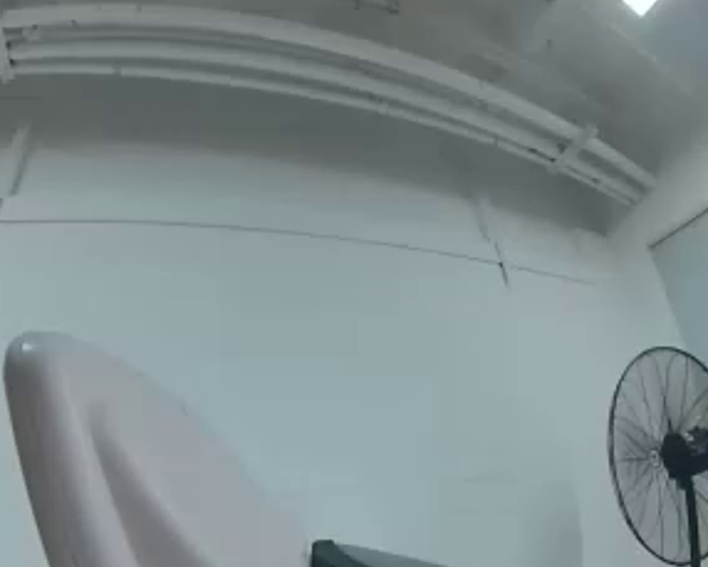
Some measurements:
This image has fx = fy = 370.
### Pixel (40, 100) to pixel (288, 394), how far?
A. 1.38 metres B. 2.02 metres
B. 2.02 metres

### Pixel (558, 55) to pixel (464, 204), how far?
A. 0.88 metres B. 1.96 metres C. 1.31 metres D. 2.93 metres
C. 1.31 metres

### Pixel (30, 300) to pixel (73, 80), how far?
A. 2.27 metres B. 5.85 metres C. 1.42 metres D. 3.65 metres
C. 1.42 metres

### How much distance separates the camera from pixel (464, 204)?
A. 2.24 metres B. 3.14 metres
A. 2.24 metres

